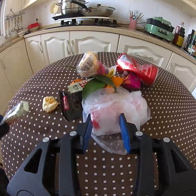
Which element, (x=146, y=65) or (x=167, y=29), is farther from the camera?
(x=167, y=29)

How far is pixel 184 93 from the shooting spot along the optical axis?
0.204 m

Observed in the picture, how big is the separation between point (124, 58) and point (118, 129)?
0.159m

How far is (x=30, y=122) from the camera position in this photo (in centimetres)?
13.4

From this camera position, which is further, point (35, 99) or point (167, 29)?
point (167, 29)

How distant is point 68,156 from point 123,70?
0.193m

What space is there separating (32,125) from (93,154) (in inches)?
4.52

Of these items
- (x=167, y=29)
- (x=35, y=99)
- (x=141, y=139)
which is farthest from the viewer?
(x=167, y=29)

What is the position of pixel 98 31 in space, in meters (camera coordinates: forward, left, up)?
(0.535, 0.004, 0.468)

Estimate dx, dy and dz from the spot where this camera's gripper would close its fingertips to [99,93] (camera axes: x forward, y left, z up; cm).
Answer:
(0.5, 1.0, 3.7)

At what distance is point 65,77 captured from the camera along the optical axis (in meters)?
0.226

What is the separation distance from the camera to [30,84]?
0.203 metres

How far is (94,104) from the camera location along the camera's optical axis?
0.403 ft

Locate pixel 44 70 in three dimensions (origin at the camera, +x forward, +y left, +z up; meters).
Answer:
(0.248, 0.170, 0.082)

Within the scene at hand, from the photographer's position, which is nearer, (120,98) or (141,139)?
(141,139)

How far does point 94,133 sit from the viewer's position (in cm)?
11.9

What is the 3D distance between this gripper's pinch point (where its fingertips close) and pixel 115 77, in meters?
0.075

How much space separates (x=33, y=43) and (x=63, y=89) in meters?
1.116

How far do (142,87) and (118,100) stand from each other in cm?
12.1

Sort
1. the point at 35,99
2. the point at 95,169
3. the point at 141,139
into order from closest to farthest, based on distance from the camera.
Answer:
1. the point at 141,139
2. the point at 95,169
3. the point at 35,99

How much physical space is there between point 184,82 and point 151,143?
0.860 meters

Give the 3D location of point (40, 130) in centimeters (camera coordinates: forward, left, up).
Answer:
(12.8, 9.8, -5.5)

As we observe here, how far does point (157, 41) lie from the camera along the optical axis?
0.435 metres

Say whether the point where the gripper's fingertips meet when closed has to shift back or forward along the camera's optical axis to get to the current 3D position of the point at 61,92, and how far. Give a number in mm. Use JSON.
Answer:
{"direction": "forward", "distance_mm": 31}

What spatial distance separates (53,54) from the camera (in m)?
0.815

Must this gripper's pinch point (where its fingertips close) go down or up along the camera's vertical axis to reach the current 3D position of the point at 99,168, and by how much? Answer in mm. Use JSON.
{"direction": "down", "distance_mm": 63}

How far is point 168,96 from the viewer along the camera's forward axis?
0.193 metres
